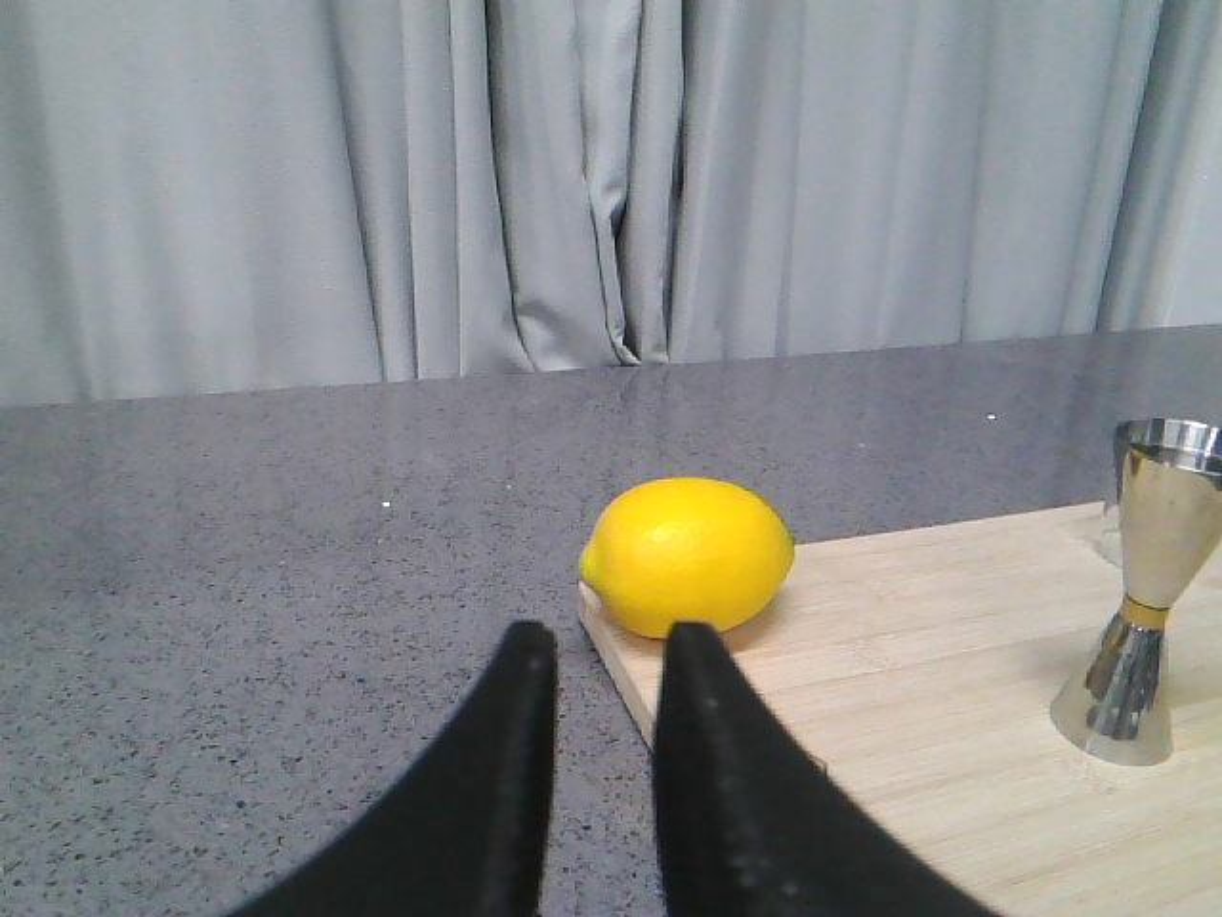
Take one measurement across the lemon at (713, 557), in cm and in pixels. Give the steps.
Real span: about 8.6 cm
Endpoints: (581, 557), (793, 557)
Apparent span = 793 - 581 = 212 px
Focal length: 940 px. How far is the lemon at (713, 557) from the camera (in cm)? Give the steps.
Depth = focal length * real span / apparent span = 940 * 8.6 / 212 = 38.1 cm
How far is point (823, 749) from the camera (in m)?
0.331
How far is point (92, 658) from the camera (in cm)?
39.0
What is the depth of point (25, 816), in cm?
31.1
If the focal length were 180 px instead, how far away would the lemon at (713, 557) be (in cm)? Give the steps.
Depth = focal length * real span / apparent span = 180 * 8.6 / 212 = 7.3 cm
